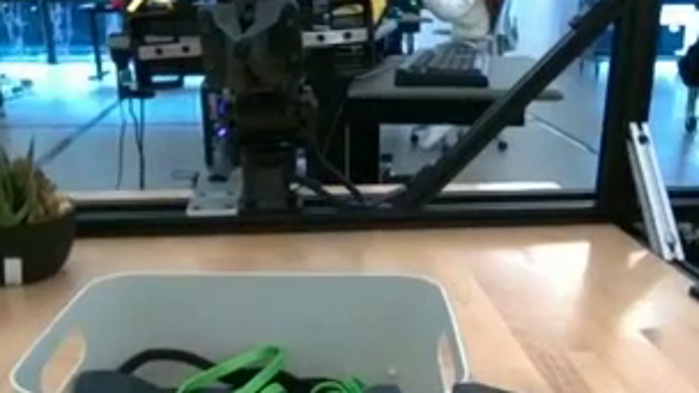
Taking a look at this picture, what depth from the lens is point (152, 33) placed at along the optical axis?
585 millimetres

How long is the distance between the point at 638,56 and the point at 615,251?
0.627 feet

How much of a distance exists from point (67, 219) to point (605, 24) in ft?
1.731

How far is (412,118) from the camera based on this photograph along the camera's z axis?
124.1 centimetres

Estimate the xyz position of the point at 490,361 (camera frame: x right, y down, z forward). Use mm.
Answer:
(94, 111, 489)

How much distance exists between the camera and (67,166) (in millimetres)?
3461

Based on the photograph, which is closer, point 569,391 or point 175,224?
point 569,391

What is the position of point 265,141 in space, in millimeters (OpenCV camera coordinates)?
(-83, -52, 745)

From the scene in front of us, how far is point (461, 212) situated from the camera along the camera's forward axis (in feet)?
2.498

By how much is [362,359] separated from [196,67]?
28.7 centimetres

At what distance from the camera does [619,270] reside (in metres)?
0.651

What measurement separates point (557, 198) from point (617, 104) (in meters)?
0.117

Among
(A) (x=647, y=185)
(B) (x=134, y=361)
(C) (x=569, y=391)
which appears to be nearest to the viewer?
(B) (x=134, y=361)

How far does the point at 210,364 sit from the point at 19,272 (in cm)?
26.7

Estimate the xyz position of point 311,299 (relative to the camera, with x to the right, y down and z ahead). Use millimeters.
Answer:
(-22, 59, 420)

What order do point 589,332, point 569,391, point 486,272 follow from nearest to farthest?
point 569,391 < point 589,332 < point 486,272

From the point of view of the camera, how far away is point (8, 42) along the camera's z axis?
14.352ft

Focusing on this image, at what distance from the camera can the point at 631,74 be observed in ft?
2.424

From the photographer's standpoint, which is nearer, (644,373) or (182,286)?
(182,286)

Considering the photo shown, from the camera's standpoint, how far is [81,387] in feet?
1.193

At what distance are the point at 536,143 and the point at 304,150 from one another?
10.176ft

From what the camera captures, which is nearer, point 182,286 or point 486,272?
point 182,286

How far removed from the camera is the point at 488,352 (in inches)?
19.69
